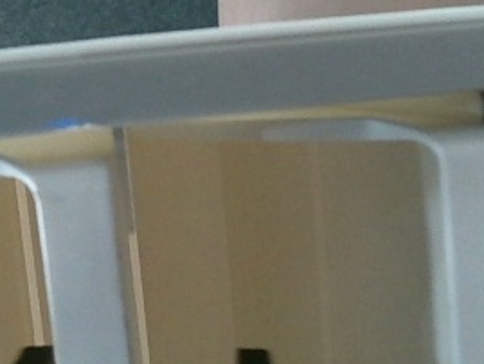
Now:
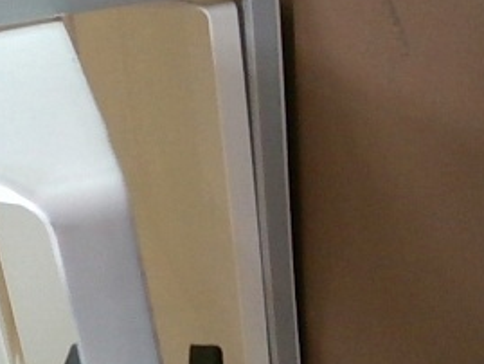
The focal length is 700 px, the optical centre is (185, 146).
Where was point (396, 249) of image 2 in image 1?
out of view
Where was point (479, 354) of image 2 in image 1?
out of view
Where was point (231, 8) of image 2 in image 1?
out of view
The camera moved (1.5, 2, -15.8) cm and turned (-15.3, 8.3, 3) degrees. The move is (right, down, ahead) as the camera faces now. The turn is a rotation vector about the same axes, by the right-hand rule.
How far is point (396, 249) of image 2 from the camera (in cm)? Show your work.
In image 1: out of view, so can't triangulate
Depth ≈ 22.2 cm
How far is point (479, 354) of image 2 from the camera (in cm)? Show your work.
In image 1: out of view, so can't triangulate
Depth ≈ 18.6 cm
